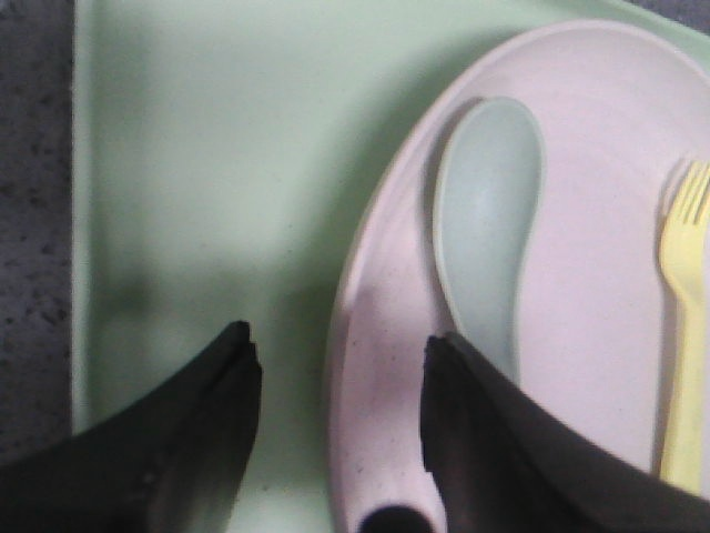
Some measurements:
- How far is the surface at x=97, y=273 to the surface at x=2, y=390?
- Roughly 0.029 m.
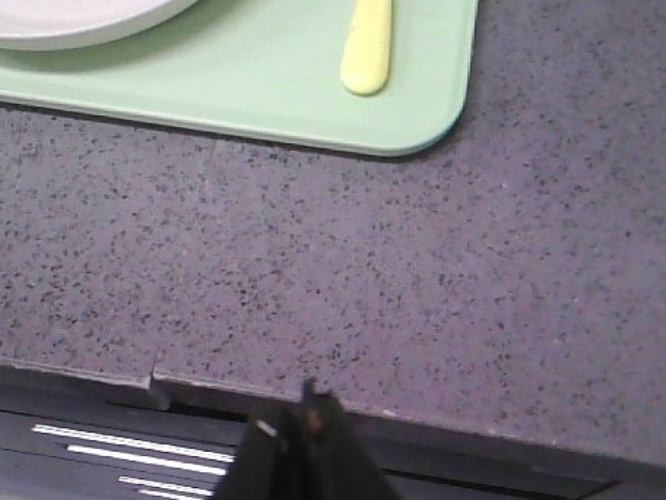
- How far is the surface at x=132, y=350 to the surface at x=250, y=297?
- Roughly 0.053 m.
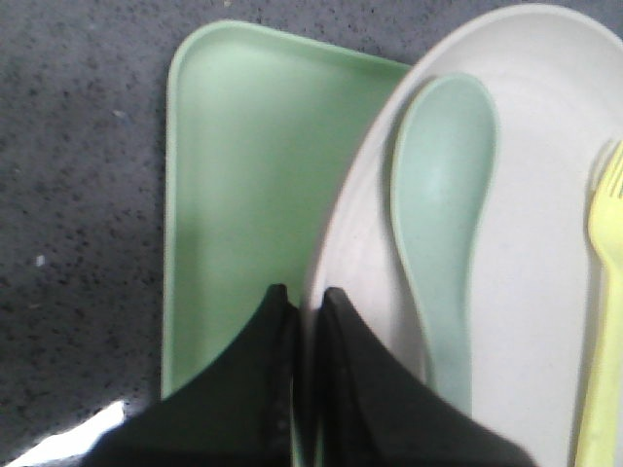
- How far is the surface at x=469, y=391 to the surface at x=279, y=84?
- Roughly 0.153 m.
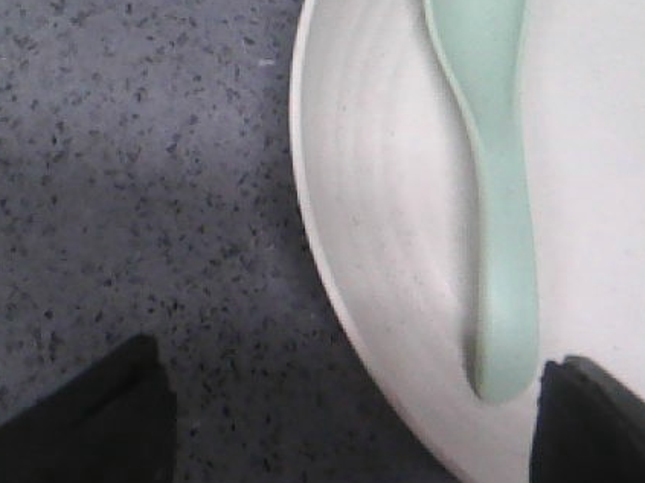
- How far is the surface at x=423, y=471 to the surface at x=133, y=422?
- Roughly 0.119 m.
